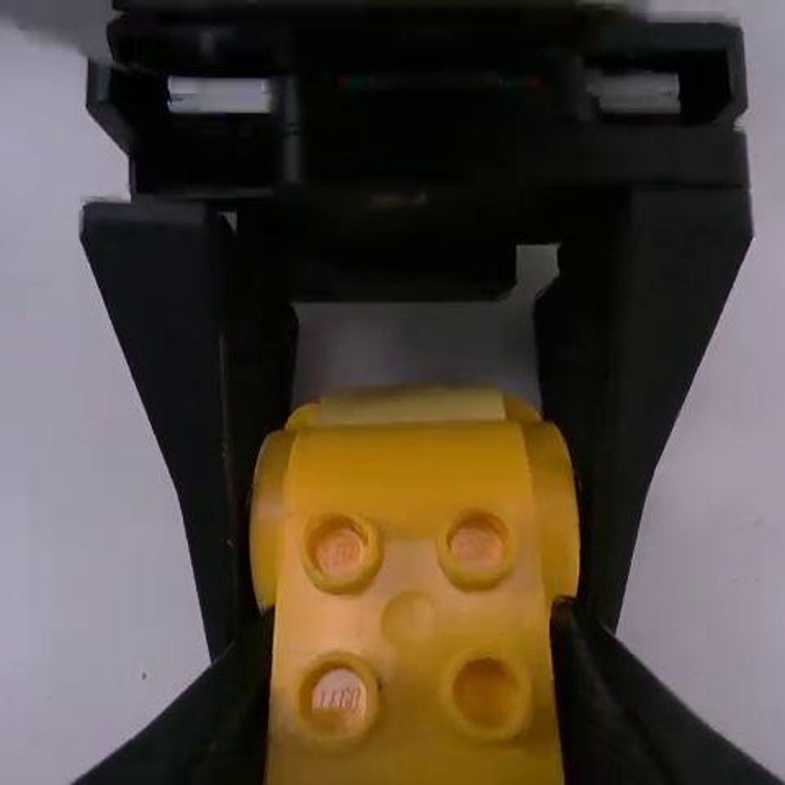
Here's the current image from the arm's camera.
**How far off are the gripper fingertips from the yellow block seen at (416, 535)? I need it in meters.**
0.020 m

